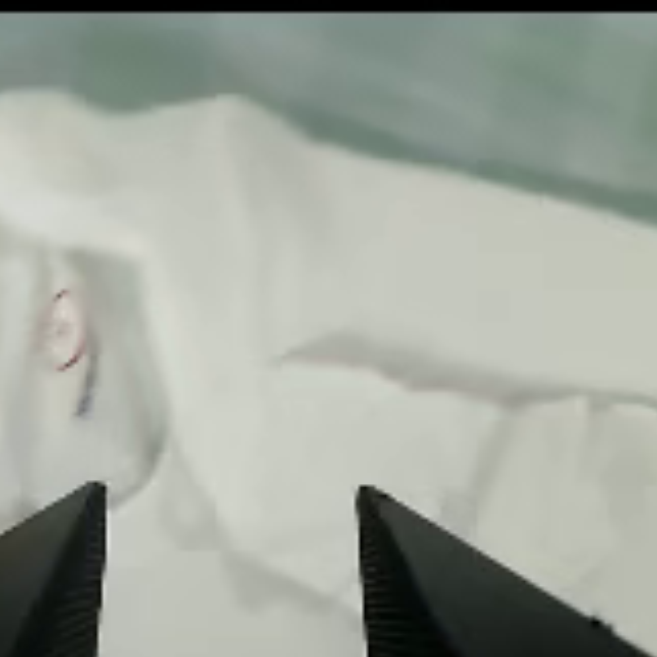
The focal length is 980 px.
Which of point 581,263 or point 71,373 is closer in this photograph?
point 71,373

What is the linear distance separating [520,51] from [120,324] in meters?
0.182

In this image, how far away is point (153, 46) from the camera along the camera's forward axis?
0.287 meters

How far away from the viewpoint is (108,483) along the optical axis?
30.2 cm

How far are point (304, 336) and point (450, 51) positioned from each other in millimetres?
113

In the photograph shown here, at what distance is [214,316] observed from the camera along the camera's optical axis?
315 millimetres

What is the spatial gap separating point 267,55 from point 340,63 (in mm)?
28

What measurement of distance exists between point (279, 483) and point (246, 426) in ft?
0.089

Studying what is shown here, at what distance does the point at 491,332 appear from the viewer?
1.272 ft

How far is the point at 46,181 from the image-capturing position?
275 millimetres

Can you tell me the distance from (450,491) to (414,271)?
0.094 meters

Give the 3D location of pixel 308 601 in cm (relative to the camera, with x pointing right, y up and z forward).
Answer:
(-0.7, -10.2, 36.1)

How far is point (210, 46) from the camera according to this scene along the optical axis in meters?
0.297

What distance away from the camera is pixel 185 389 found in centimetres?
31.3

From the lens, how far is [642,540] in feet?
1.551

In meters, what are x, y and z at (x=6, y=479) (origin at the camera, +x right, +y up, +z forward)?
(-0.095, -0.045, 0.283)

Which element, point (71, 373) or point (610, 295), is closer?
point (71, 373)

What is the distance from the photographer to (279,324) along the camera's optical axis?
33.0cm

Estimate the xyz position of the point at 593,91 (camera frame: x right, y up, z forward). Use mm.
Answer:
(103, 92, 395)

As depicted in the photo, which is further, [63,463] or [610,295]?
[610,295]

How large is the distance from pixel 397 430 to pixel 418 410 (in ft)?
0.038
